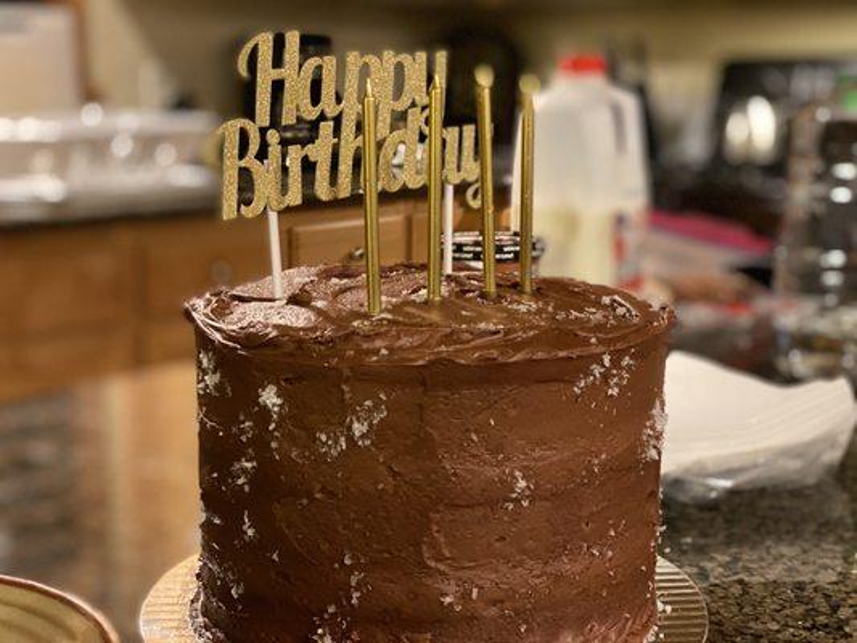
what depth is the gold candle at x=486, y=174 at Depth: 902 mm.
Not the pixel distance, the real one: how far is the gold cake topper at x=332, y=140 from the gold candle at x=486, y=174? They're about 72 mm apart.
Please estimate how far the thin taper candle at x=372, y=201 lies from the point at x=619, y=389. Close to 137 mm.
